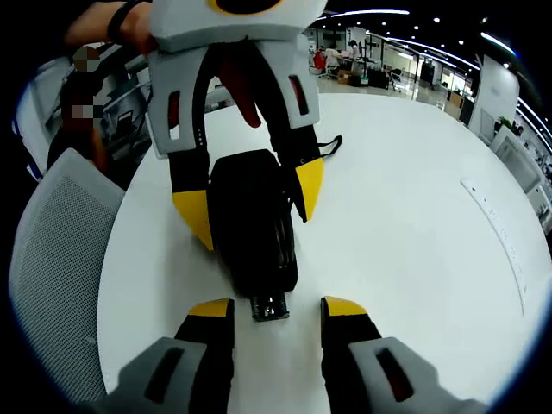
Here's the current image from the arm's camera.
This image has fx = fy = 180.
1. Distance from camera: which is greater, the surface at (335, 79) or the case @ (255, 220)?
The surface at (335, 79).
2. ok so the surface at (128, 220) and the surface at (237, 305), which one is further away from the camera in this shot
The surface at (128, 220).
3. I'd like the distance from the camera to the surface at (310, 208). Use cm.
12.9 cm.
